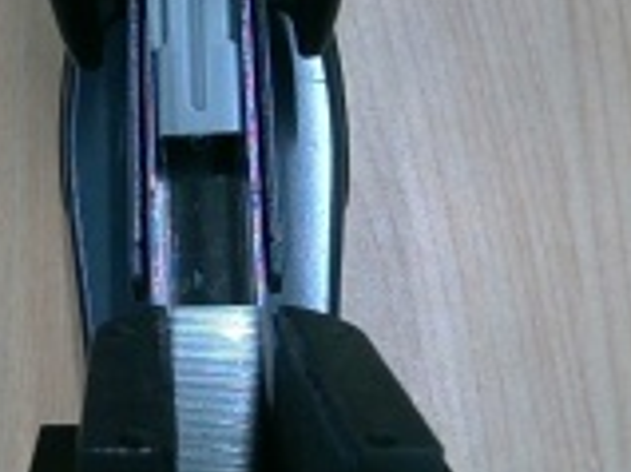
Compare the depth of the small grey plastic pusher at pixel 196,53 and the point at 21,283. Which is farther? The point at 21,283
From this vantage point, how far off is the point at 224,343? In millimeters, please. Approx. 102 millimeters
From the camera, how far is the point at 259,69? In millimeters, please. Approx. 134 millimeters
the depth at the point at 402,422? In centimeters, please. Approx. 7.9 centimeters
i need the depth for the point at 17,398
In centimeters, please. Approx. 15.4 centimeters
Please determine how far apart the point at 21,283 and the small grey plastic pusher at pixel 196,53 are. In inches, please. Approx. 2.4 inches
